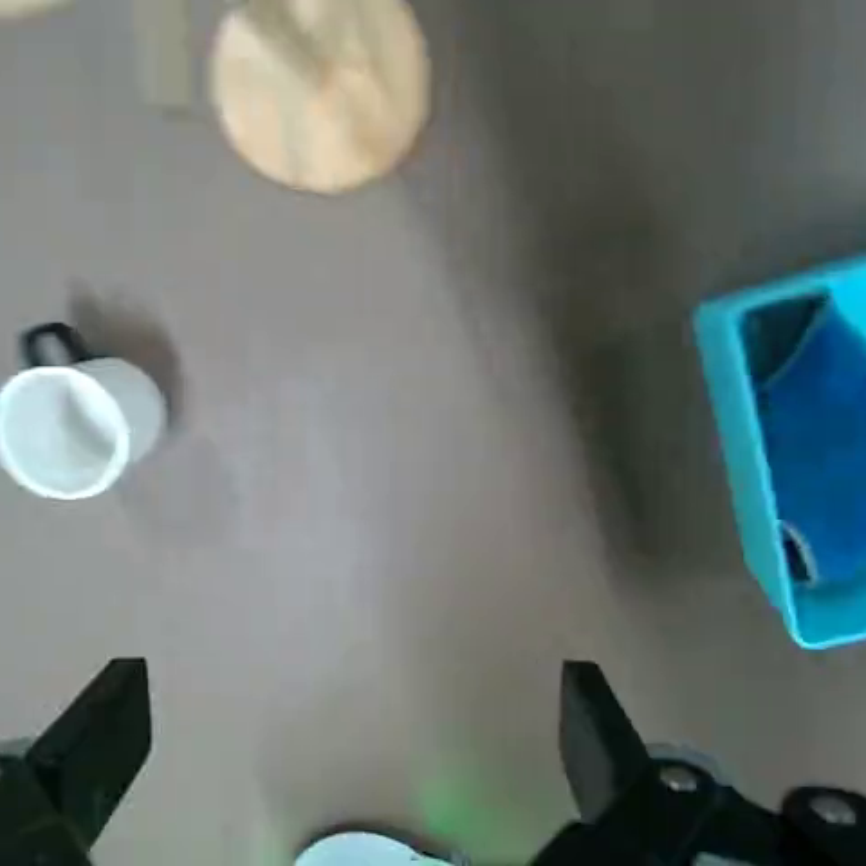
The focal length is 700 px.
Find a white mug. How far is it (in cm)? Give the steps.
Pixel: (74, 419)
Edges: (30, 489), (108, 357)
Span in pixels = sqrt((108 - 30)^2 + (489 - 357)^2) = 153 px
Real span: about 11.3 cm
Distance from the camera = focal length * real span / span in pixels = 700 * 11.3 / 153 = 51.7 cm
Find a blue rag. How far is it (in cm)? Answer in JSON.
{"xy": [823, 414], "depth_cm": 47.7}
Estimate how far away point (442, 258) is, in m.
0.51
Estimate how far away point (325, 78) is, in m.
0.48
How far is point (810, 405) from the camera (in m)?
0.48
